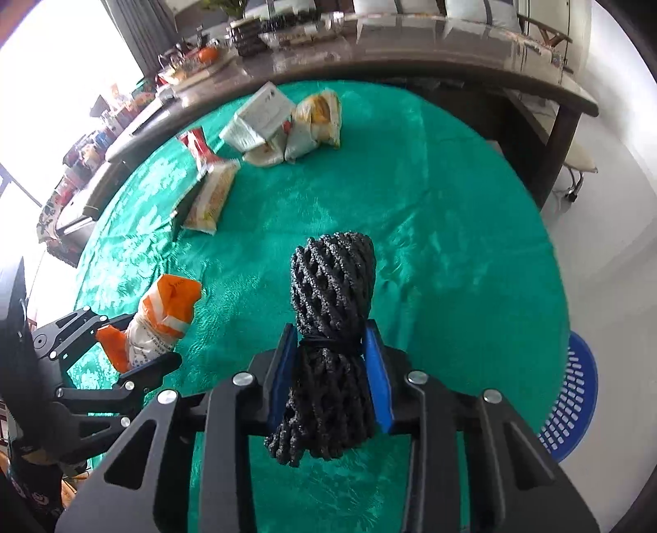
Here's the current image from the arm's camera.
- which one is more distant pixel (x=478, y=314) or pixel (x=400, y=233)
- Pixel (x=400, y=233) is more distant.
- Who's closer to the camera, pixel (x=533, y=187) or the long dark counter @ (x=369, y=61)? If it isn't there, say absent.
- The long dark counter @ (x=369, y=61).
